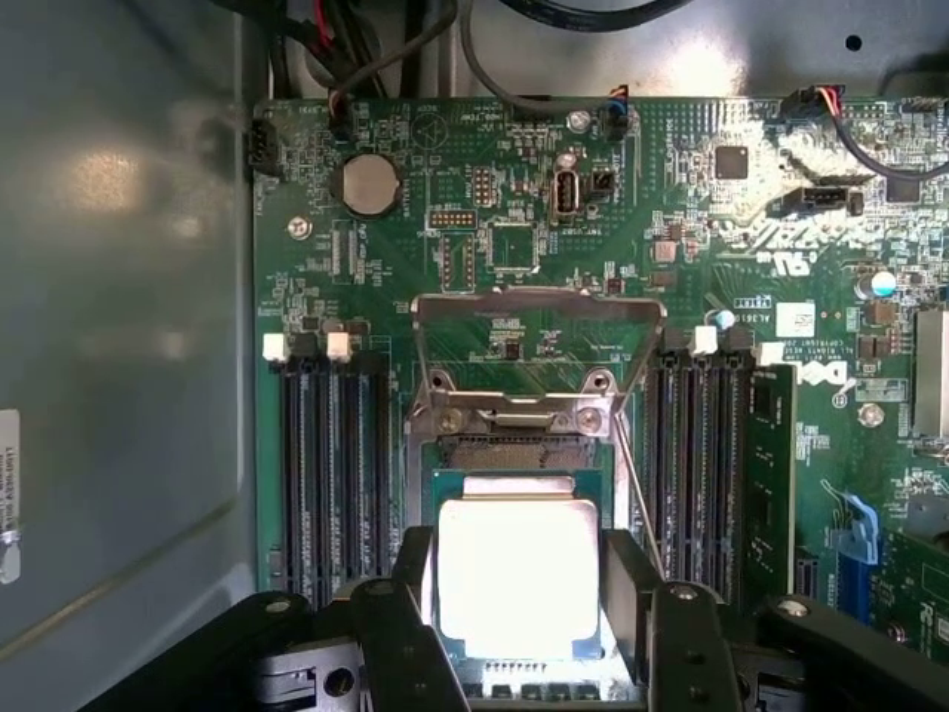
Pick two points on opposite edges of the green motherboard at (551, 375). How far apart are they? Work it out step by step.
Actual span: about 22.7 cm
Endpoints: (257, 375), (914, 375)
Span in pixels = 914 - 257 = 657 px
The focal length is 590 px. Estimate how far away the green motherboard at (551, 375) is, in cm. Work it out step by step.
Distance from the camera = focal length * actual span / span in pixels = 590 * 22.7 / 657 = 20.4 cm
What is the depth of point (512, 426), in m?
0.197
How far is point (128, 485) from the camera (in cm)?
13.5
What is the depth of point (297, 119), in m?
0.200
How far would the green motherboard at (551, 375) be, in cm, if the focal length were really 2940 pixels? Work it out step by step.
Distance from the camera = focal length * actual span / span in pixels = 2940 * 22.7 / 657 = 101.6 cm
